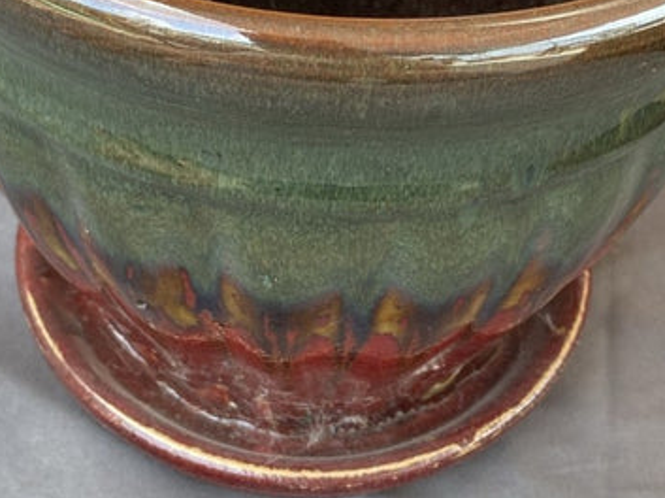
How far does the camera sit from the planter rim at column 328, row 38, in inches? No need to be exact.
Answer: 20in
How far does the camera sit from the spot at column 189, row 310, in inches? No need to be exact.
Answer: 23in
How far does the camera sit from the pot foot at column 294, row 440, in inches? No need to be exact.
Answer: 26in
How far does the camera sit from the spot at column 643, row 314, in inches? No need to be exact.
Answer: 29in
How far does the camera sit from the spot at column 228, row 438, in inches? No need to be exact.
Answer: 26in
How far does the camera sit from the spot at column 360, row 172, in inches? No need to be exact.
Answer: 21in
